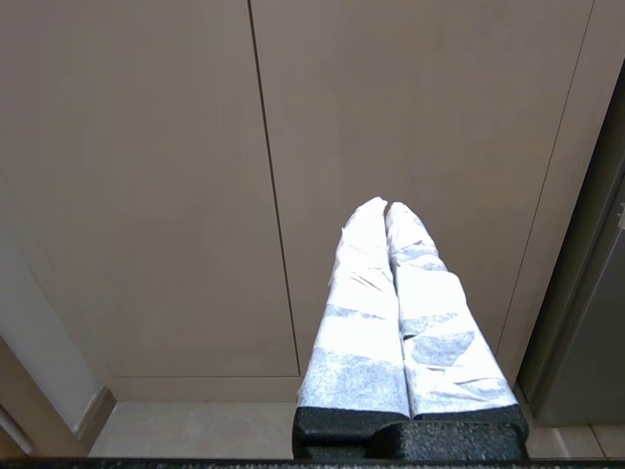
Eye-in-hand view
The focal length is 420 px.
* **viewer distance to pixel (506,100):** 776 millimeters
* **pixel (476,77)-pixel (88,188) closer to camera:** pixel (476,77)
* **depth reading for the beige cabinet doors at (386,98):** 792 millimeters
